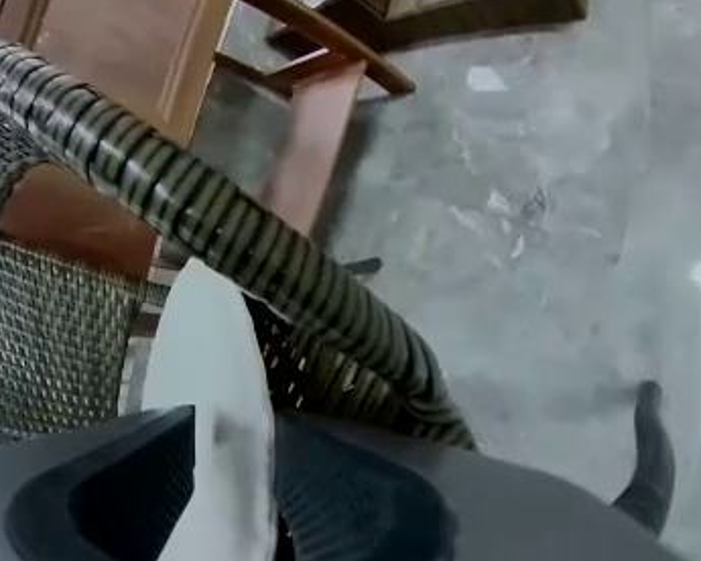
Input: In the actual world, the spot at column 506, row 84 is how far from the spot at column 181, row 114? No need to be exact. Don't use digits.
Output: Fifty-one centimetres.
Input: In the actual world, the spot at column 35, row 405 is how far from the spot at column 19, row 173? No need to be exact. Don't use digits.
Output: Thirty centimetres.
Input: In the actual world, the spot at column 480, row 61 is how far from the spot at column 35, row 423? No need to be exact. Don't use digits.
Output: Eighty-nine centimetres.
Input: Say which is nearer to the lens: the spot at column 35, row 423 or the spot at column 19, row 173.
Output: The spot at column 19, row 173.
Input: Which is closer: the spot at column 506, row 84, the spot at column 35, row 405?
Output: The spot at column 35, row 405.
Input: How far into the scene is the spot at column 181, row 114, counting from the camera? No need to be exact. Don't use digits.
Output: Thirty-two centimetres.
